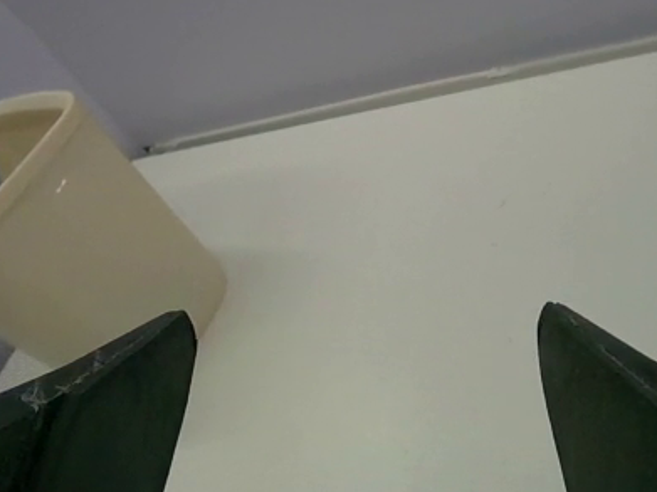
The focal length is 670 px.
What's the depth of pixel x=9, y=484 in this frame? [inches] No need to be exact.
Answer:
Roughly 3 inches
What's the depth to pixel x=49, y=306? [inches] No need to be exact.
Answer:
Roughly 23 inches
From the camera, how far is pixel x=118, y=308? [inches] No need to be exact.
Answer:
Roughly 25 inches
